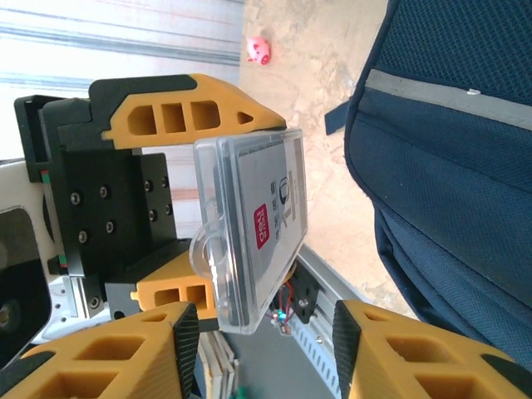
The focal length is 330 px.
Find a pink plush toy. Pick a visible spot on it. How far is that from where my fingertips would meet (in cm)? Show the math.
Where the fingertips would meet: pixel (266, 315), depth: about 9.4 cm
Pink plush toy: pixel (258, 46), depth: about 49.8 cm
Forward = object depth - fingertip depth = 49.8 - 9.4 = 40.4 cm
Right of the fingertips: about -1.0 cm
Down from the fingertips: about -26.5 cm
Straight-line distance = sqrt(forward^2 + right^2 + down^2) = sqrt(40.4^2 + (-1.0)^2 + (-26.5)^2) = 48.3 cm
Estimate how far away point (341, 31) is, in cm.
35.2
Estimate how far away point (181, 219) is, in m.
0.768
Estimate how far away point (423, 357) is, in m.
0.071
